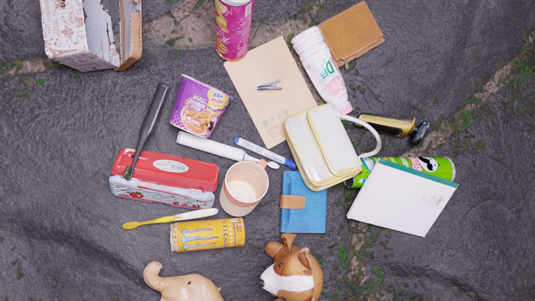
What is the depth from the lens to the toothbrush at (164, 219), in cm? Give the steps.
Opposite edges: (121, 226), (218, 210)
True size parallel to the image plane ≈ 19.6 cm
Apparent size = sqrt((218 - 121)^2 + (226 - 210)^2) = 98 px
Focal length ≈ 380 px
Depth = focal length * true size / apparent size = 380 * 19.6 / 98 = 76.0 cm
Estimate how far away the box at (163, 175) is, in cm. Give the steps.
Opposite edges: (111, 169), (217, 187)
True size parallel to the image plane ≈ 21.2 cm
Apparent size = sqrt((217 - 111)^2 + (187 - 169)^2) = 108 px
Depth = focal length * true size / apparent size = 380 * 21.2 / 108 = 74.6 cm
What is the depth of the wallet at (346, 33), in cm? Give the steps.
Opposite edges: (328, 47), (376, 21)
True size parallel to the image plane ≈ 12.1 cm
Apparent size = sqrt((376 - 328)^2 + (47 - 21)^2) = 55 px
Depth = focal length * true size / apparent size = 380 * 12.1 / 55 = 83.6 cm
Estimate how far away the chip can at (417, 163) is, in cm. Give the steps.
Opposite edges: (343, 182), (455, 175)
True size parallel to the image plane ≈ 24.7 cm
Apparent size = sqrt((455 - 343)^2 + (182 - 175)^2) = 112 px
Depth = focal length * true size / apparent size = 380 * 24.7 / 112 = 83.8 cm
